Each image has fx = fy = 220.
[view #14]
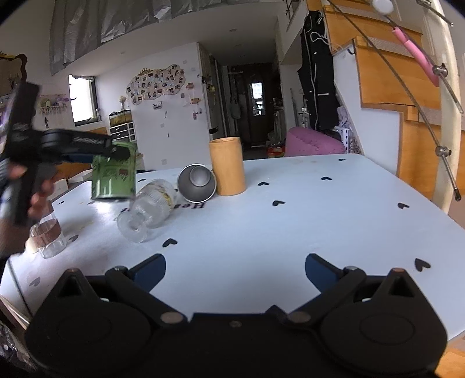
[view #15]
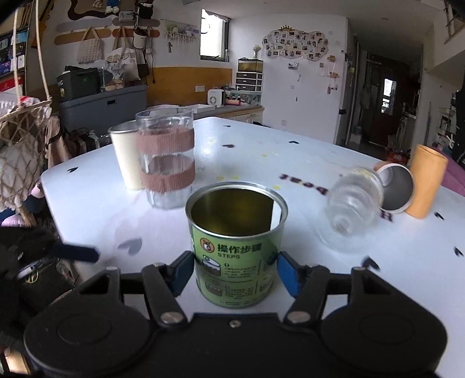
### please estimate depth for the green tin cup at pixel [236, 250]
11.5 centimeters

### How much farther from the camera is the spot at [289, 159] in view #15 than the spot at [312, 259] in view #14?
35.8 centimeters

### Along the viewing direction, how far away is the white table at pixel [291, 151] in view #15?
52.1 centimeters

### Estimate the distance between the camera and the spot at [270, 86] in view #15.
260.6 centimeters

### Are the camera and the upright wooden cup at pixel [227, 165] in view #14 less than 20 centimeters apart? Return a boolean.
false

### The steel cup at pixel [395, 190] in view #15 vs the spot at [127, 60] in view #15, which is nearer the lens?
the steel cup at pixel [395, 190] in view #15

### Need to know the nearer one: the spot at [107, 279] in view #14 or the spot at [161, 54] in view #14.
the spot at [107, 279] in view #14

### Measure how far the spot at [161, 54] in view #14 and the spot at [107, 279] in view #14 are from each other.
313.7 centimeters

